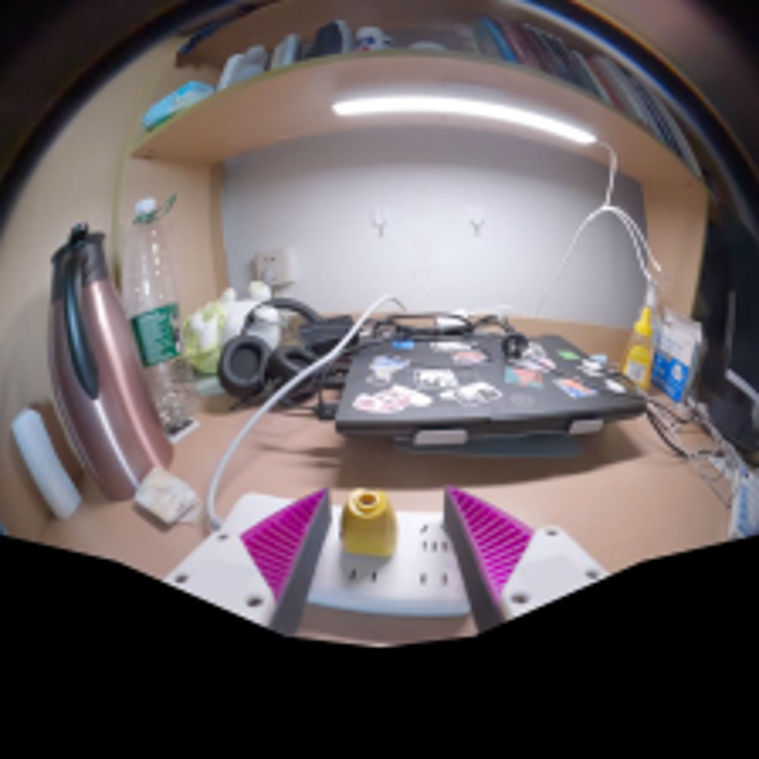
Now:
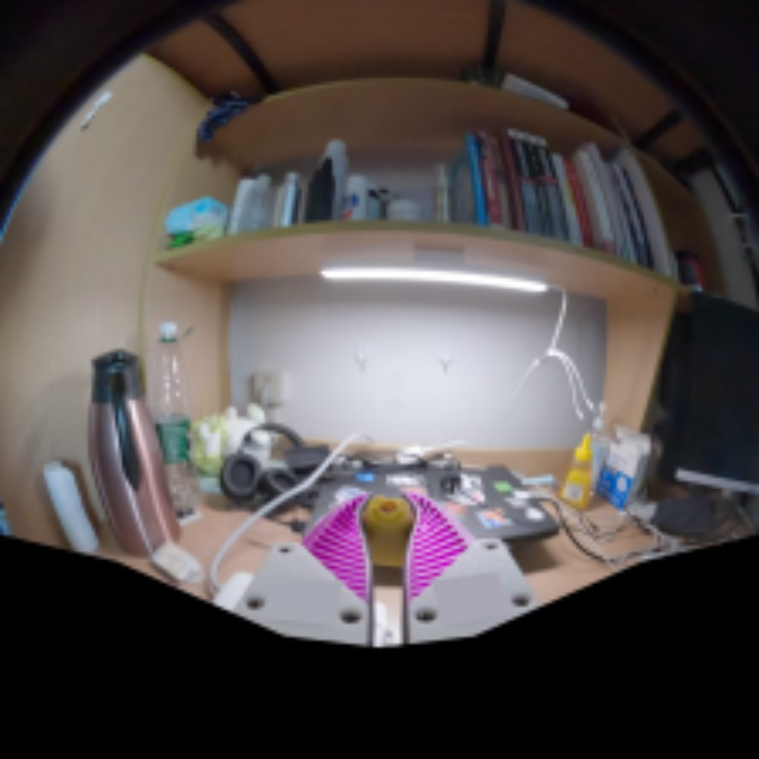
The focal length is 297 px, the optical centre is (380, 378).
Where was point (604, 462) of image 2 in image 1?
[657, 346]
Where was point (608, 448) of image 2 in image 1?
[660, 331]
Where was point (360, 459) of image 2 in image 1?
[394, 325]
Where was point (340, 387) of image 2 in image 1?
[357, 257]
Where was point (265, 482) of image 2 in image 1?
[277, 364]
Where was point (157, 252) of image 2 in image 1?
[134, 143]
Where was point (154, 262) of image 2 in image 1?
[130, 154]
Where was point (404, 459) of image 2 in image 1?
[449, 321]
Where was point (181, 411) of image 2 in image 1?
[163, 295]
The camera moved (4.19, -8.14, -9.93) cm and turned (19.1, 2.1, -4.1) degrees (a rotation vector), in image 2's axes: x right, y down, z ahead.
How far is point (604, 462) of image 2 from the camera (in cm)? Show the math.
Match in image 1: (657, 346)
Lens distortion: too large to triangulate
Depth by eye ≈ 49.5 cm
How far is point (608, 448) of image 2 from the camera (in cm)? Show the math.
Match in image 1: (660, 331)
Lens distortion: too large to triangulate
Depth by eye ≈ 48.9 cm
